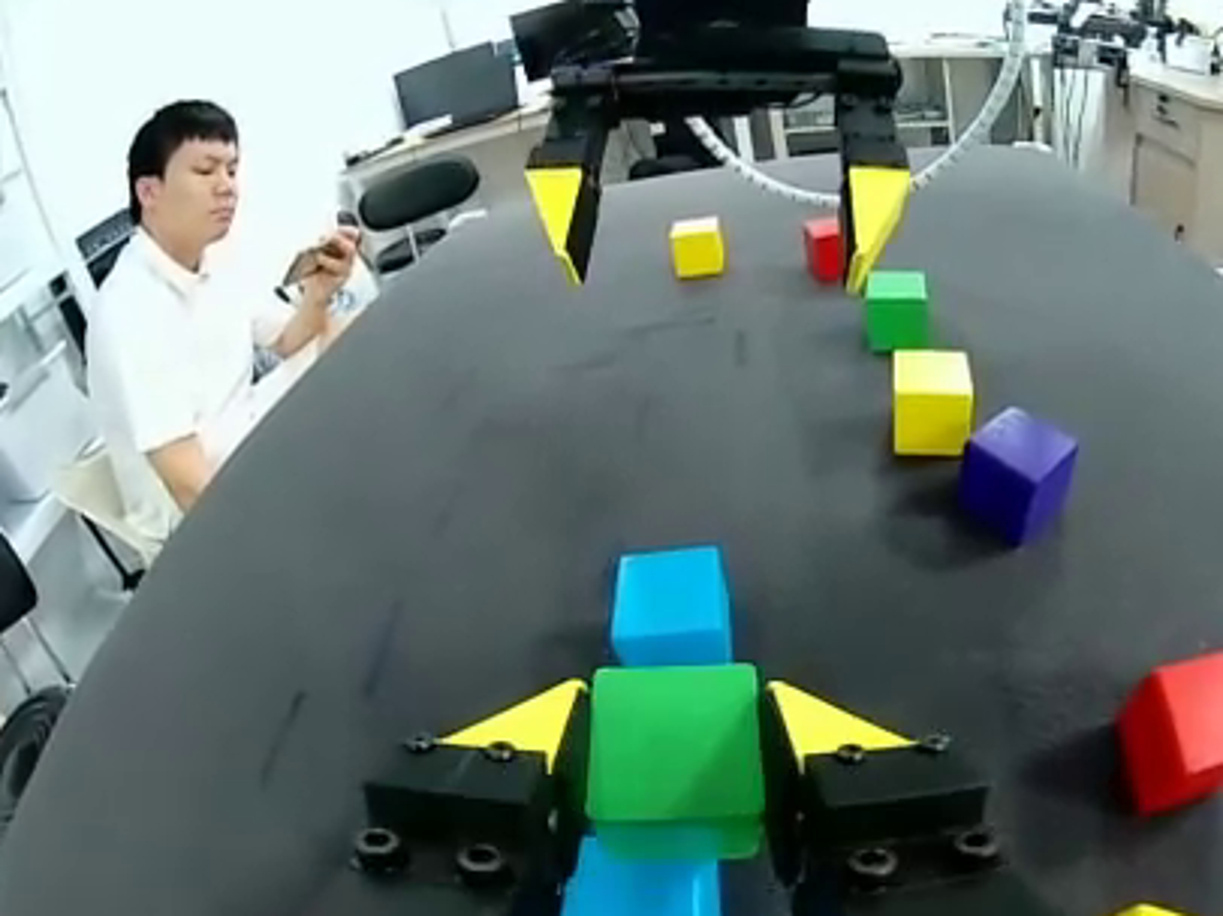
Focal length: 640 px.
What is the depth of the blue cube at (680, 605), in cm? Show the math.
Real size ≈ 3.2 cm
Endpoints: (613, 605), (727, 605)
Apparent size = 727 - 613 = 114 px
Depth = focal length * real size / apparent size = 640 * 3.2 / 114 = 18.0 cm
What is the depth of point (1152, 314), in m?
0.285
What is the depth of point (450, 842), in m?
0.067
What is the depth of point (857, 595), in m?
0.197
